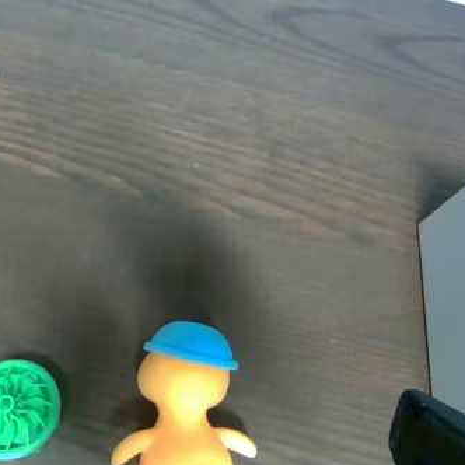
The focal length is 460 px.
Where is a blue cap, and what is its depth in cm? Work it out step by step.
Location: (185, 341)
Edge pixels: (155, 333), (230, 350)
Apparent size = √((230 - 155)² + (350 - 333)²) = 77 px
Physical size ≈ 4.4 cm
Depth = focal length · physical size / apparent size = 460 · 4.4 / 77 = 26.3 cm
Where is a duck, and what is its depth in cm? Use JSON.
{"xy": [182, 447], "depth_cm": 22.8}
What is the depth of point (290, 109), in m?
0.401
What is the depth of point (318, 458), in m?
0.275
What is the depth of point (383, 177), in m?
0.381
